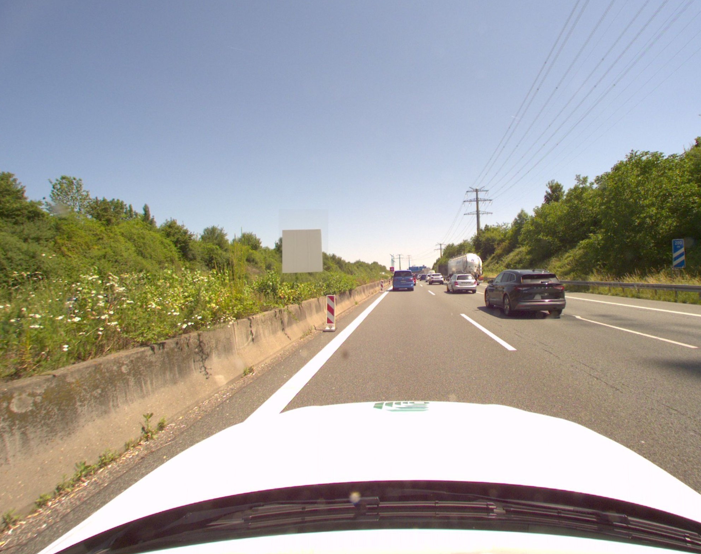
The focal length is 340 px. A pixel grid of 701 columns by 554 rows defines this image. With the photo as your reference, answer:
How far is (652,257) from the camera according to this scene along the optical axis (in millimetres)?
21017

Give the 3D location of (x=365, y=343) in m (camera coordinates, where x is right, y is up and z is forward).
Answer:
(0.38, -1.47, 7.75)

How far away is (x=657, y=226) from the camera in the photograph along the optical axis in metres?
21.9

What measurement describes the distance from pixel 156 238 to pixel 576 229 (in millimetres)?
49559

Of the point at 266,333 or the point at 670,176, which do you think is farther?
the point at 670,176

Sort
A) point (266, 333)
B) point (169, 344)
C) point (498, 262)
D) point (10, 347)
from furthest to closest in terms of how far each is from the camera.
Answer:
point (498, 262) > point (266, 333) > point (169, 344) > point (10, 347)

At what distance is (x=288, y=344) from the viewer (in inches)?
299

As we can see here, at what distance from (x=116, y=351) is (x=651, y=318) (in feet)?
42.1

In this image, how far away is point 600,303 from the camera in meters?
14.0

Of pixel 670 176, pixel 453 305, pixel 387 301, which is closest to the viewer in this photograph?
pixel 453 305

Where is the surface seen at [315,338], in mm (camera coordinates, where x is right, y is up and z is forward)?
(-785, -1464, 8613)

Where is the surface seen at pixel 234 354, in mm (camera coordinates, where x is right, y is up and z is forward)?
(-1728, -1172, 5651)

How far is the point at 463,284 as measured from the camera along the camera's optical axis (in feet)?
77.6

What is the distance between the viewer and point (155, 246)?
1654 inches

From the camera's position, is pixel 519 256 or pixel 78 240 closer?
pixel 78 240

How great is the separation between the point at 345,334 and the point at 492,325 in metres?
4.15

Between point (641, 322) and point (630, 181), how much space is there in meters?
18.5

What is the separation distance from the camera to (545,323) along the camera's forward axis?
929cm

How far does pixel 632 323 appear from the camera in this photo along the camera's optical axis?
8.70m

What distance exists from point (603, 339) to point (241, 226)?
8156 mm

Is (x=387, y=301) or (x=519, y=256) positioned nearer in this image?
(x=387, y=301)

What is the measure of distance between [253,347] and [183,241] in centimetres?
4444

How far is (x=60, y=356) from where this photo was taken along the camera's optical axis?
336 cm
